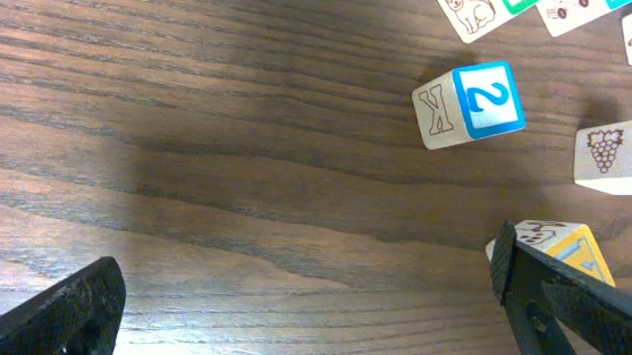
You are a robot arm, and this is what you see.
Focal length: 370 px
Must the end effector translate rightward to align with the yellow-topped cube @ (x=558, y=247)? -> Yes.
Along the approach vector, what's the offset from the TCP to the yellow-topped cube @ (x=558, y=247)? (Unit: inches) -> Approximately 1.9 inches.
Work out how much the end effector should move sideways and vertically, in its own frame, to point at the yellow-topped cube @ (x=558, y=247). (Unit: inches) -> Right 4.2 inches; down 1.1 inches.
